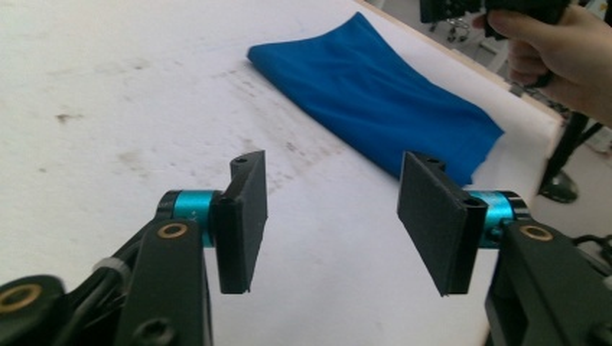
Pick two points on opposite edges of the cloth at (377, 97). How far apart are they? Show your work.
Physical size ≈ 21.8 cm
Edge pixels: (305, 40), (471, 172)
Size in pixels = √((471 - 305)² + (172 - 40)²) = 212 px
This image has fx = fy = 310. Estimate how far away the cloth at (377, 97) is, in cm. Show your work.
Depth = focal length · physical size / size in pixels = 310 · 21.8 / 212 = 31.9 cm
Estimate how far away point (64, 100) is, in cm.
20.3
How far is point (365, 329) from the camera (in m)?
0.156
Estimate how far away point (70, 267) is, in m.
0.138
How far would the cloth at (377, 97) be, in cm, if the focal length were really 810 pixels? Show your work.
Depth = focal length · physical size / size in pixels = 810 · 21.8 / 212 = 83.3 cm
